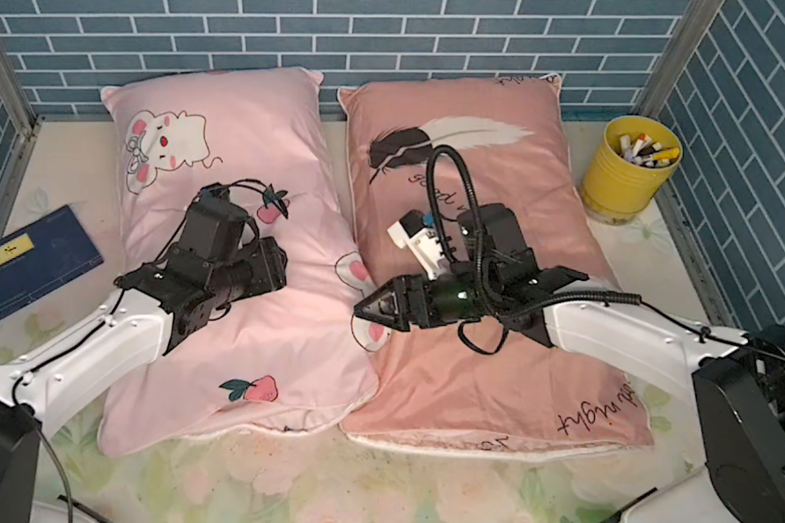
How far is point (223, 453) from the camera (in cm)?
85.0
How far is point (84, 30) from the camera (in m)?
1.117
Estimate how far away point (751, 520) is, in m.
0.470
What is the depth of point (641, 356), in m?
0.557
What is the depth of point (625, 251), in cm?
106.7
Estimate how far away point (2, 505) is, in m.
0.430
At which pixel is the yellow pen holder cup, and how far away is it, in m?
(631, 161), 0.994 m
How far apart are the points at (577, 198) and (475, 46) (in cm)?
31.5
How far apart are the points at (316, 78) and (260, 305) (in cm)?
50.3
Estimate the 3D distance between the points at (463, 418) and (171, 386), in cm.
38.6
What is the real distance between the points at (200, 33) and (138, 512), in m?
0.742
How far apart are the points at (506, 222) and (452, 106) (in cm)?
48.4
